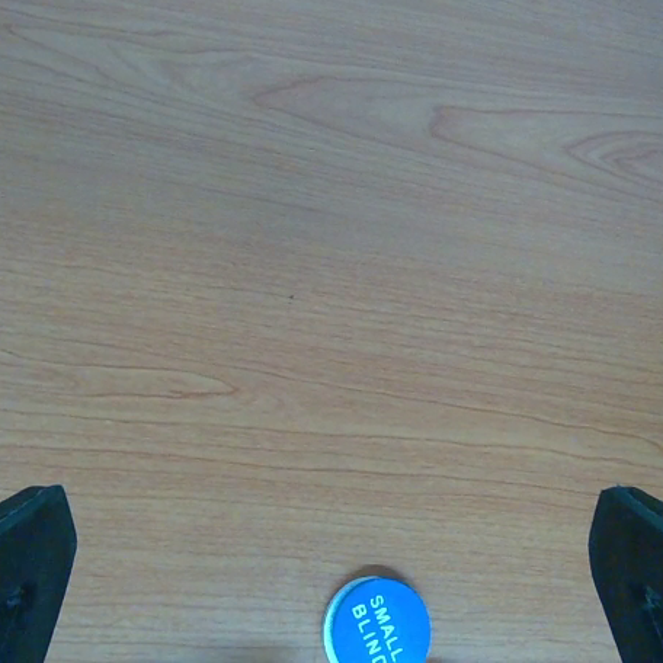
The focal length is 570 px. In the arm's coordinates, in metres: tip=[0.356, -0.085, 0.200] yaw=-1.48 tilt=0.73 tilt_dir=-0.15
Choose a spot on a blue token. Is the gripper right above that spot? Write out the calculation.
Blue token: at (377, 623)
Spot straight below the gripper: (247, 492)
Error right in the image ≈ 0.061 m
Error up in the image ≈ -0.058 m
Image right, in the arm's axes = (cos(yaw), sin(yaw)) = (cos(-1.48), sin(-1.48)) = (0.091, -0.996)
Image up, in the arm's axes = (-sin(yaw), cos(yaw)) = (0.996, 0.091)
Move = error right · image right + error up · image up = 0.061 · (0.091, -0.996) + (-0.058) · (0.996, 0.091) = (-0.052, -0.066) m
New position = tip + move = (0.356, -0.085) + (-0.052, -0.066) = (0.304, -0.151) m
Distance to move = √((-0.052)² + (-0.066)²) = 0.084 m
Lined up (within 0.02 m)? 0.084 ≥ 0.02, so no
